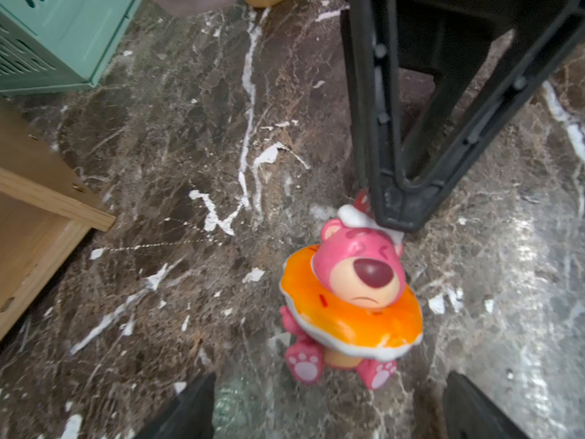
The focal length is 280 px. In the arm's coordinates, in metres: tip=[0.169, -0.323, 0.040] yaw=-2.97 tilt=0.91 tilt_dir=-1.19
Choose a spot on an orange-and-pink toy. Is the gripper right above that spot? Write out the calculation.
Orange-and-pink toy: pixel (352, 315)
Spot straight below the gripper: (346, 382)
Error right in the picture: about 0.011 m
Error up in the picture: about 0.019 m
Picture right, in the arm's axes = (cos(yaw), sin(yaw)) = (cos(-2.97), sin(-2.97)) = (-0.985, -0.171)
Picture up, in the arm's axes = (-sin(yaw), cos(yaw)) = (0.171, -0.985)
Move = error right * picture right + error up * picture up = 0.011 * (-0.985, -0.171) + 0.019 * (0.171, -0.985) = (-0.008, -0.021) m
New position = tip + move = (0.169, -0.323) + (-0.008, -0.021) = (0.161, -0.344) m
Distance to move = sqrt((-0.008)^2 + (-0.021)^2) = 0.022 m
Lined up (within 0.02 m)? 0.022 >= 0.02, so no
